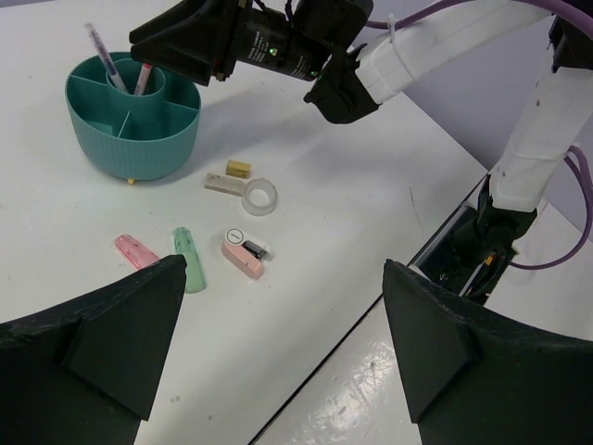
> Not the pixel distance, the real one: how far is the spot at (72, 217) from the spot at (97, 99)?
Best guess: 14.3 cm.
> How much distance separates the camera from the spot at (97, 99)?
Close to 43.1 cm.
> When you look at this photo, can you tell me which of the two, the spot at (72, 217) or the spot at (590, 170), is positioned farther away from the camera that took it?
The spot at (590, 170).
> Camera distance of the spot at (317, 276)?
Its depth is about 49.5 cm.
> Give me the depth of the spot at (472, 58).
71.2 cm from the camera.
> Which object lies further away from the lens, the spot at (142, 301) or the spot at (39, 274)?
the spot at (39, 274)
